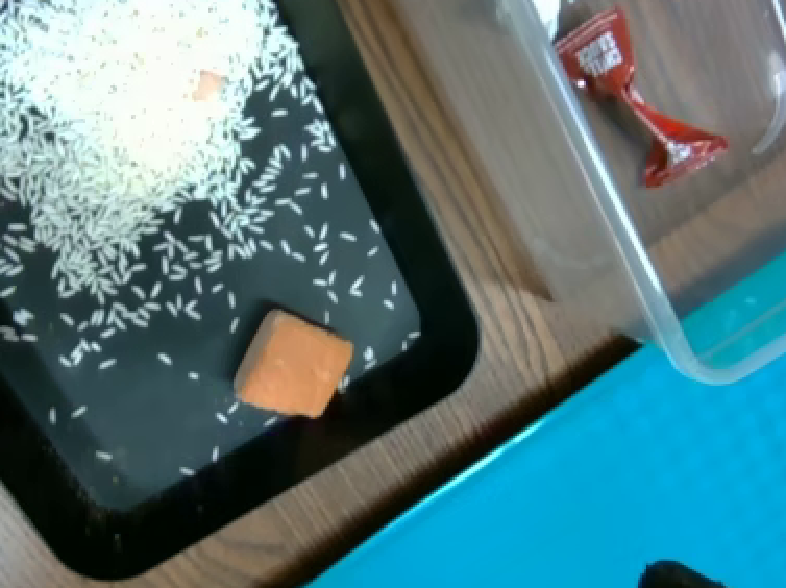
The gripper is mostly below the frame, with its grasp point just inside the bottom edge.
| approach-axis distance from the fingertips to the black tray seen at x=119, y=501 | 6.4 in. |
| left-right and up-down from the gripper axis to the red wrapper seen at x=597, y=59 | Right: 4.6 in, up: 2.2 in. |
| fingertips to the red wrapper seen at x=597, y=59 along approach axis | 9.1 in. |
| jaw tip to the orange cube seen at x=297, y=361 distance | 7.0 in. |
